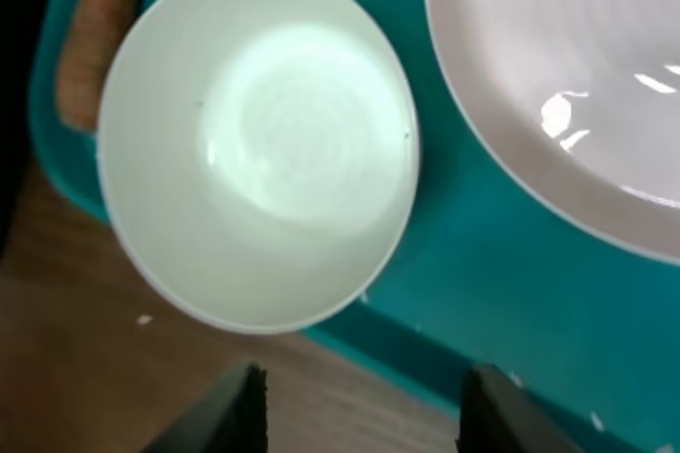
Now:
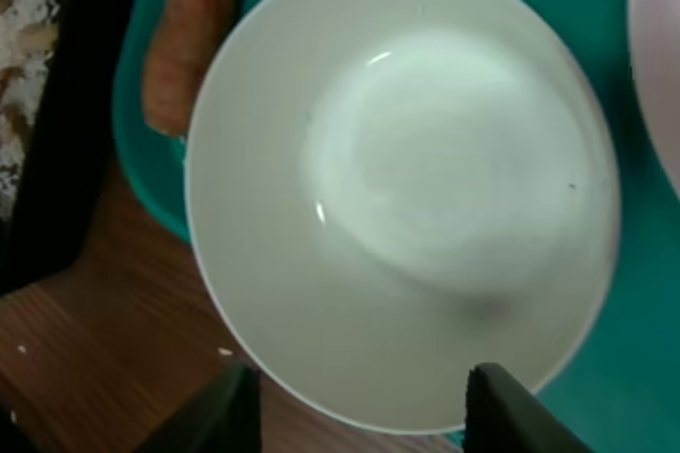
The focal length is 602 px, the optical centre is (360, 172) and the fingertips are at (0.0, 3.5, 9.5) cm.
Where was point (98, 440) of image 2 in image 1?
[30, 429]
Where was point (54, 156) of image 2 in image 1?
out of view
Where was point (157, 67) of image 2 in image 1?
[69, 71]
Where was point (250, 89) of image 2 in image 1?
[148, 78]
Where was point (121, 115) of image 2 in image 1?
[37, 119]
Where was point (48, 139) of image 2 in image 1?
out of view
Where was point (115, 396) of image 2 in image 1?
[44, 383]
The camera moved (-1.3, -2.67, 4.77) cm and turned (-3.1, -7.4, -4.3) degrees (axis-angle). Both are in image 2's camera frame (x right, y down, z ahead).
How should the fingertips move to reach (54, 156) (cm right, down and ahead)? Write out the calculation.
Match in image 1: out of view, so can't triangulate
Depth ≈ 24.1 cm
Right of the camera ≈ -12.4 cm
Down from the camera ≈ -0.7 cm
Offset = (right, down, depth) - fingertips = (-12.4, -0.7, 24.1) - (0.0, 3.5, 9.5) = (-12.4, -4.2, 14.6) cm
Would closing now pinch that exact spot? no
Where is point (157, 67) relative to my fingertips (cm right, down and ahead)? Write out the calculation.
Match in image 1: (69, 71)
Lens distortion: small
Without the rotation = (69, 71) rotated by (3.1, 7.4, 4.3) degrees = (166, 25)
Disparity in y = 25 - 67 = -42 px
Pixels from centre = 25 - 172 = -147 px
Depth = (focal length * move down - pixels from centre * move ahead) / disparity = (602 * (-2.67) - (-147) * 4.77) / (-42) = (-1607.34 - (-701.19)) / (-42) = -906.15 / (-42) = 21.6 cm
Right of the camera = (x - centre x) * depth / focal length = (157 - 360) * 21.6 / 602 = -7.3 cm
Down from the camera = (y - centre y) * depth / focal length = (67 - 172) * 21.6 / 602 = -3.8 cm
Offset = (right, down, depth) - fingertips = (-7.3, -3.8, 21.6) - (0.0, 3.5, 9.5) = (-7.3, -7.3, 12.1) cm
Would closing now pinch that exact spot? no
